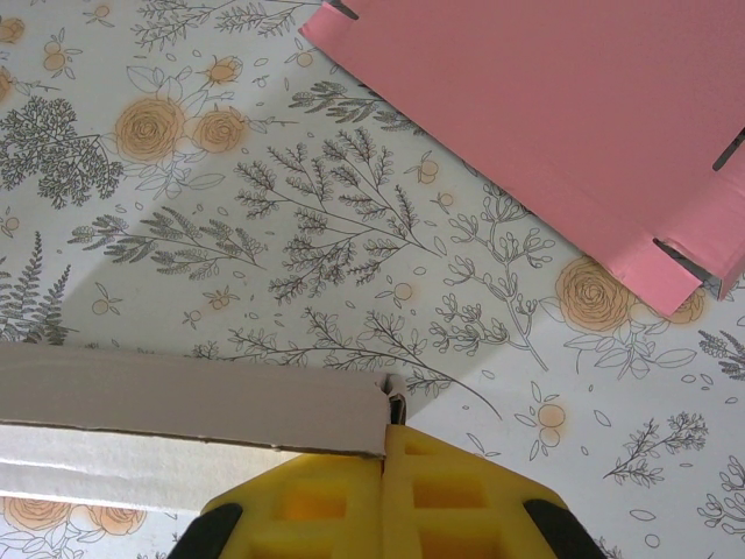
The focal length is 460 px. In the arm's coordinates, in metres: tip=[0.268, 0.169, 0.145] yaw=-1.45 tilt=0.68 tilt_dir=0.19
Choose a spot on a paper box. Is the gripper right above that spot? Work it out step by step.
Paper box: at (105, 427)
Where the gripper would land: (393, 417)
Error right in the image ≈ -0.049 m
Error up in the image ≈ 0.007 m, ignoring height (the point only appears below the landing spot because of the viewpoint)
Image right, in the arm's axes = (cos(yaw), sin(yaw)) = (cos(-1.45), sin(-1.45)) = (0.121, -0.993)
Image up, in the arm's axes = (-sin(yaw), cos(yaw)) = (0.993, 0.121)
Move = error right × image right + error up × image up = -0.049 × (0.121, -0.993) + 0.007 × (0.993, 0.121) = (0.001, 0.050) m
New position = tip + move = (0.268, 0.169) + (0.001, 0.050) = (0.269, 0.219) m
Length of the move = √(0.001² + 0.050²) = 0.050 m
Lined up (within 0.02 m)? 0.050 ≥ 0.02, so no
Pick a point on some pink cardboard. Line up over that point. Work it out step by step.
Pink cardboard: at (598, 110)
Where the gripper would land: (393, 417)
Error right in the image ≈ 0.109 m
Error up in the image ≈ 0.149 m
Image right, in the arm's axes = (cos(yaw), sin(yaw)) = (cos(-1.45), sin(-1.45)) = (0.121, -0.993)
Image up, in the arm's axes = (-sin(yaw), cos(yaw)) = (0.993, 0.121)
Move = error right × image right + error up × image up = 0.109 × (0.121, -0.993) + 0.149 × (0.993, 0.121) = (0.161, -0.090) m
New position = tip + move = (0.268, 0.169) + (0.161, -0.090) = (0.429, 0.079) m
Length of the move = √(0.161² + (-0.090)²) = 0.184 m
Lined up before the move (within 0.02 m)? 0.184 ≥ 0.02, so no
